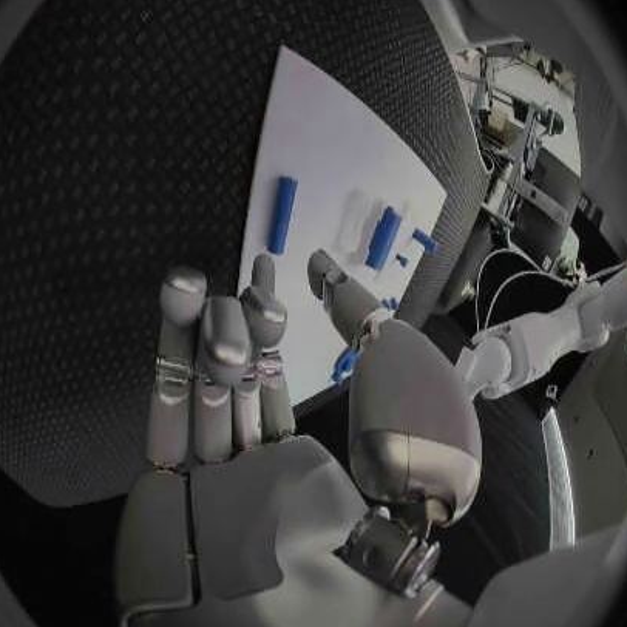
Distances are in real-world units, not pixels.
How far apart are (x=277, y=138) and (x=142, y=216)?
105mm

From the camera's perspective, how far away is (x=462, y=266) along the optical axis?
1269 mm

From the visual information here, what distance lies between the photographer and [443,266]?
59.4 centimetres

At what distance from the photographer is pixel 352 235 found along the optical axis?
0.241 metres

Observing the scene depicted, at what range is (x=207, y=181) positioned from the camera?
0.120 meters

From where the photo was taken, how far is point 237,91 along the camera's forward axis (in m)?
0.099

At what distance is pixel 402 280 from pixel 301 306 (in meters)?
0.251

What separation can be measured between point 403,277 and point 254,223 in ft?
1.109

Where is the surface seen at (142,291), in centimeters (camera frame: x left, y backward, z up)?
(12.9, -12.4, 1.5)

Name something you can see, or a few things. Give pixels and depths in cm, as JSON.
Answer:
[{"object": "board", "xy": [317, 135], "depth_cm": 14.8}, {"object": "peg", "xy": [284, 212], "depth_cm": 15.6}]

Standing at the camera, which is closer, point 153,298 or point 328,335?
point 153,298

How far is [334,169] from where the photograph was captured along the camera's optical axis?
0.177 m

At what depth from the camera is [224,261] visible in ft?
0.529

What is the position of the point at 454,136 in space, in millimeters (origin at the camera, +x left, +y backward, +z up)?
(-255, -271, 249)

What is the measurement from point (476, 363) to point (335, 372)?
0.277 meters

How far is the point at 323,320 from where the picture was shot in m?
0.298

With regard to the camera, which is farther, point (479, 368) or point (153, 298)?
point (479, 368)
